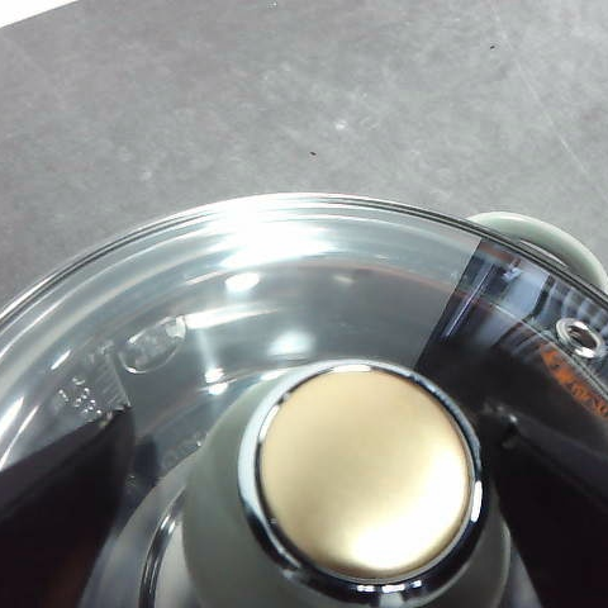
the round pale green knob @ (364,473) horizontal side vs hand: Right
